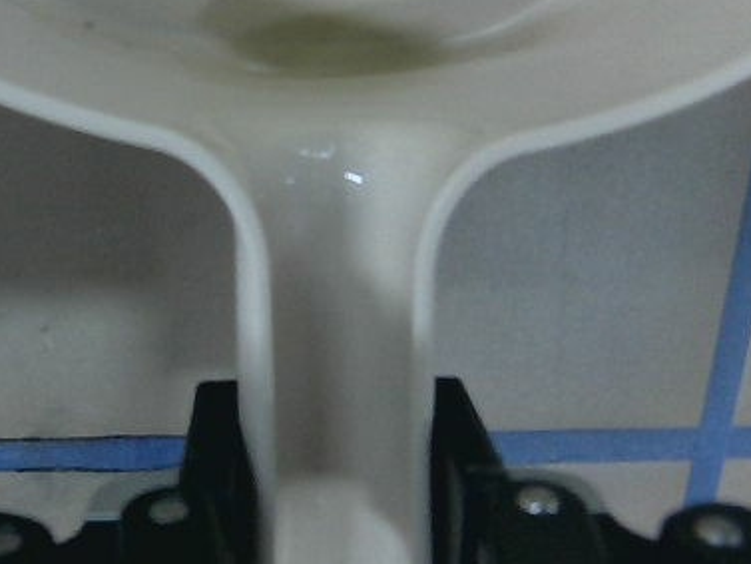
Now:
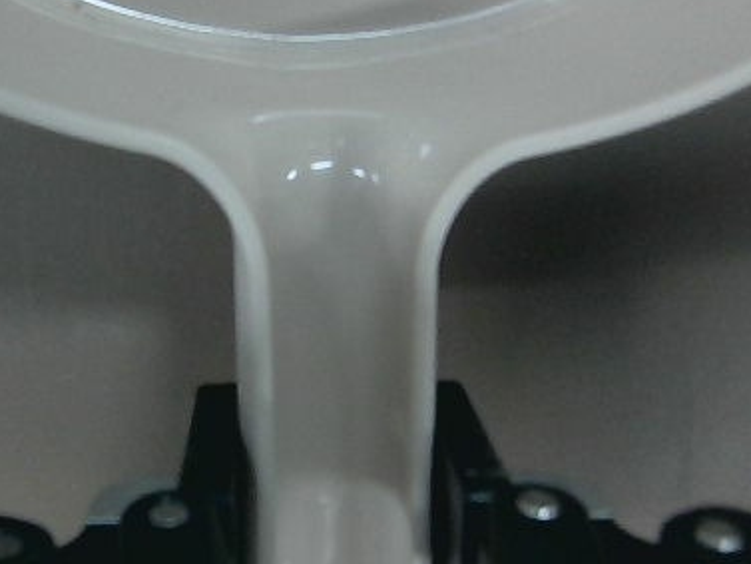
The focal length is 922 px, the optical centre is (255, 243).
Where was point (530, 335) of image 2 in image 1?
out of view
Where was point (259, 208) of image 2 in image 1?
moved
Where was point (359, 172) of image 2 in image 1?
moved
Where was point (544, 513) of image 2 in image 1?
on the gripper
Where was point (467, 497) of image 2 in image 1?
on the gripper
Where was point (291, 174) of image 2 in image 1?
moved
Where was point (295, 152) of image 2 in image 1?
moved
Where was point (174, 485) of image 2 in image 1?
on the gripper
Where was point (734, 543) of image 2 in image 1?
on the gripper
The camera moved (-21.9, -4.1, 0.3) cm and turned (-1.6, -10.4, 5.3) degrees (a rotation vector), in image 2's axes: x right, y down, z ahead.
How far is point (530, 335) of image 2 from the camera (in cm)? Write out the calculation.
Same point in image 1: out of view, so can't triangulate
Estimated depth ≈ 21.2 cm
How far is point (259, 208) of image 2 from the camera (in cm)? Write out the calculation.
Same point in image 1: it moved, so can't triangulate
Estimated depth ≈ 14.2 cm
